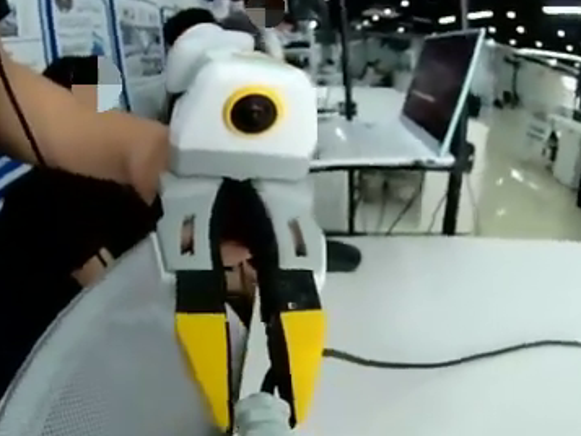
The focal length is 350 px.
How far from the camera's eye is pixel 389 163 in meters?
0.563

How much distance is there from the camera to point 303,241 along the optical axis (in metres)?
0.171

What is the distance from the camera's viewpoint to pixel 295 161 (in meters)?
0.183

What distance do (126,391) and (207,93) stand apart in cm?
24.5

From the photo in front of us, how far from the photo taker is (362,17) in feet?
16.386

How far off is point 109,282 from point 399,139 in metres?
0.595

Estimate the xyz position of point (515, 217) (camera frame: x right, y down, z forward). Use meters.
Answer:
(1.916, -0.102, 2.501)

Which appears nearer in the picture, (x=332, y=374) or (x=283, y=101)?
(x=283, y=101)

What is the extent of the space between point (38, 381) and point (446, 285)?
1.701 feet

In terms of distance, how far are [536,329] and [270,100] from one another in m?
0.466

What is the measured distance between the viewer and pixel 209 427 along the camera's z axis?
293mm

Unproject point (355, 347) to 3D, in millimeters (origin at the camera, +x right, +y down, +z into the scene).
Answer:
(80, 150, 382)

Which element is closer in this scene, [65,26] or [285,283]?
[285,283]

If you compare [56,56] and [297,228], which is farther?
[56,56]

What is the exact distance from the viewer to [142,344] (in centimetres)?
27.9

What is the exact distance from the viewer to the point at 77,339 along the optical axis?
8.80 inches

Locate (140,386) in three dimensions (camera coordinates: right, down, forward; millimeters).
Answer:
(-132, 145, 256)

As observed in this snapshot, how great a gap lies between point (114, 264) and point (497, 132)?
18.493 ft

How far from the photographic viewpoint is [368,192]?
270.4 centimetres

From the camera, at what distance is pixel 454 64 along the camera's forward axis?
1.737ft

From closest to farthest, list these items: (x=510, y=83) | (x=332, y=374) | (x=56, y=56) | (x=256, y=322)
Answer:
(x=332, y=374)
(x=256, y=322)
(x=56, y=56)
(x=510, y=83)

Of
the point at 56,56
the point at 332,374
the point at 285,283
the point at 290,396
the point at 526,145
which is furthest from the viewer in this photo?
the point at 526,145

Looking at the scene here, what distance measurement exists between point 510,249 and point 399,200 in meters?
2.049
